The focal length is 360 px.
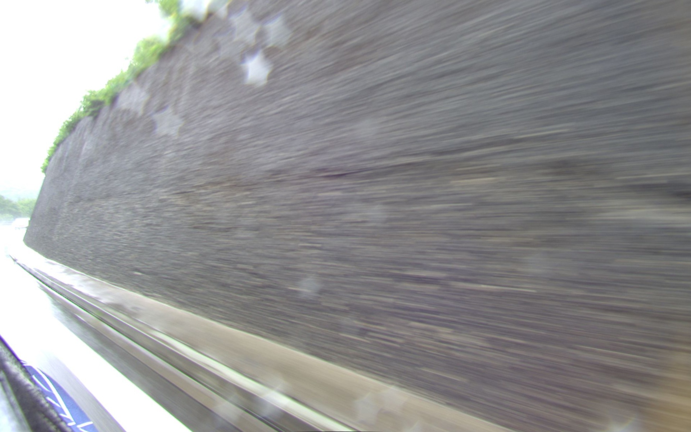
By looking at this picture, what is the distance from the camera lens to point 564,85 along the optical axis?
8.25ft

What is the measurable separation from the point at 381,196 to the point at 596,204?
5.47 ft

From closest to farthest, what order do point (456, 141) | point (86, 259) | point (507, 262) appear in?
point (507, 262)
point (456, 141)
point (86, 259)

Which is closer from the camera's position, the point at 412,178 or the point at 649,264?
the point at 649,264

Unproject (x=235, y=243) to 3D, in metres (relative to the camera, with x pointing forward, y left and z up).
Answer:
(4.85, 1.42, -0.38)

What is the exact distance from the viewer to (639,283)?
2.02m

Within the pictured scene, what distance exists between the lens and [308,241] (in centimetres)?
379

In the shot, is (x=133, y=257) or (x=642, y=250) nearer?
(x=642, y=250)

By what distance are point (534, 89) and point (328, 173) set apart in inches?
83.3

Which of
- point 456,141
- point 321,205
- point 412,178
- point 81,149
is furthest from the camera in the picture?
point 81,149

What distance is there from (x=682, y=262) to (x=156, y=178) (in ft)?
25.9

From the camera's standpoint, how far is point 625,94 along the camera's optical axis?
227 cm

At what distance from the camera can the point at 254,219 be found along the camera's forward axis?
4.77 meters

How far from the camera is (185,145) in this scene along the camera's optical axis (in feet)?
22.4

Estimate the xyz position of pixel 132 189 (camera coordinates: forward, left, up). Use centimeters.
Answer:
(834, 481, 56)

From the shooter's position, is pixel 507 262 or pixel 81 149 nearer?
pixel 507 262

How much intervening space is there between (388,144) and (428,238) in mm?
1058

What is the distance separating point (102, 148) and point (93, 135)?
2664 mm

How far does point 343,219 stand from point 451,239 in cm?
119

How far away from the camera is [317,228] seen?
385 cm

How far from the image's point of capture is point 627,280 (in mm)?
2053

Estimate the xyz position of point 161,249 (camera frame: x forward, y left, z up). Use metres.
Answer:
(6.31, 3.15, -0.59)

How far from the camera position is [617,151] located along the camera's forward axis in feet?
7.37
